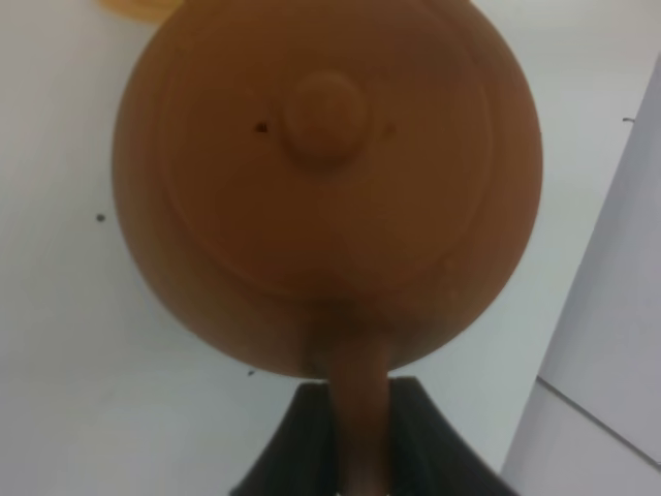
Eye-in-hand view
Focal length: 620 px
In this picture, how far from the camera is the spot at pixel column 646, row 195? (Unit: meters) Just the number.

0.357

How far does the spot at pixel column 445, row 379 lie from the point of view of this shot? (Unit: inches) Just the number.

14.1

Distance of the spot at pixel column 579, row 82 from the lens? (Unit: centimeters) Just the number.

31.3

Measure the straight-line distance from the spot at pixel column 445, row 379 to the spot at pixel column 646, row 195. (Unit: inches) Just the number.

6.1

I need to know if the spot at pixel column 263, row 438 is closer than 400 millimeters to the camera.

Yes.

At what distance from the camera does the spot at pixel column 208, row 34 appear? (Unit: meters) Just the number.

0.171

